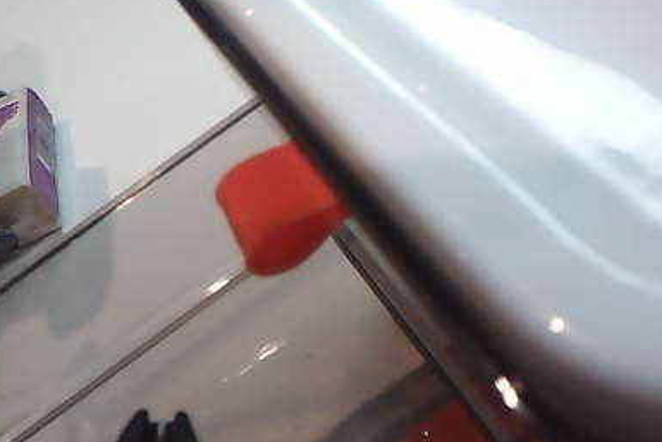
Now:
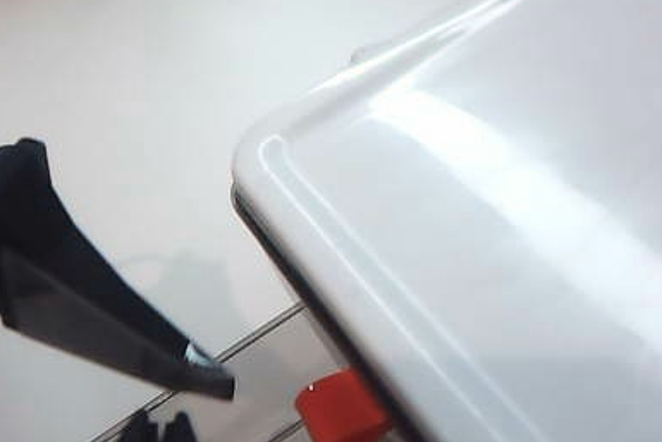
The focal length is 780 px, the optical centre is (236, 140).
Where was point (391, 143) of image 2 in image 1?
out of view
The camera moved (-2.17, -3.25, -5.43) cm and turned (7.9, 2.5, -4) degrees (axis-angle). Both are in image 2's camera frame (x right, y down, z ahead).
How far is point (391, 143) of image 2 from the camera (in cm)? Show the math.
Same point in image 1: out of view, so can't triangulate
Depth ≈ 18.0 cm
